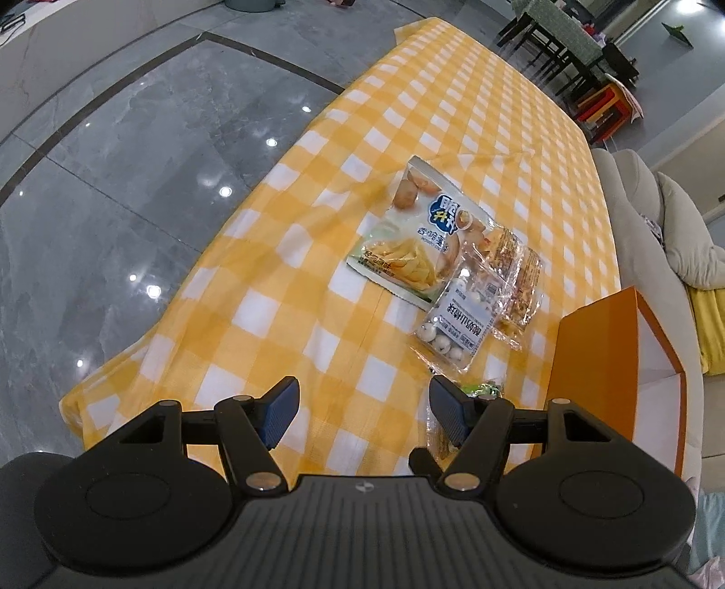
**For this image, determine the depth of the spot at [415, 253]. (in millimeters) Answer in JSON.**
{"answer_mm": 269}

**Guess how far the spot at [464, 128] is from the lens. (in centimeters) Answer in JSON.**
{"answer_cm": 44.0}

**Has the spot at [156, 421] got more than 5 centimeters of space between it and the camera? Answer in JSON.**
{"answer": true}

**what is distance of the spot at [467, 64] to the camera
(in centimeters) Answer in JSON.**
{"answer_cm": 57.7}

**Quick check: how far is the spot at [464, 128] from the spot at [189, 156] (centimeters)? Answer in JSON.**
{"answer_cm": 62.1}

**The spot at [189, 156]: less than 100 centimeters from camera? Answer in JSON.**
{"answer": true}

